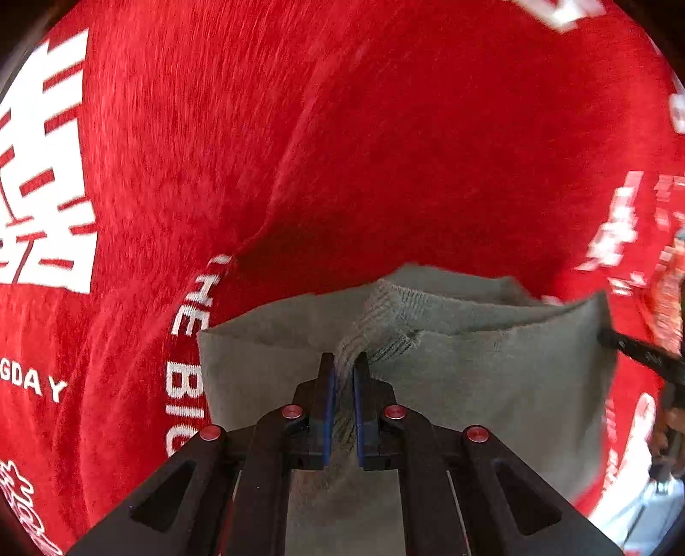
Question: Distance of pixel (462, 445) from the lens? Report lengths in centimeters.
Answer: About 6.2 centimeters from the camera.

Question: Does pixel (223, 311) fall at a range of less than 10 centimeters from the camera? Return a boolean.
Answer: false

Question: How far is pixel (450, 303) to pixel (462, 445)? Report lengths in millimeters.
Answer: Around 102 millimeters, point to point.

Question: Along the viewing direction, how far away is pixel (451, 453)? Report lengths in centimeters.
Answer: Maybe 6.3 centimeters.

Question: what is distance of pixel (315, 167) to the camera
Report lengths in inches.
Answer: Its depth is about 5.9 inches.

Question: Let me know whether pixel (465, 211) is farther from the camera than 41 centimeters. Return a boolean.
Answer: false

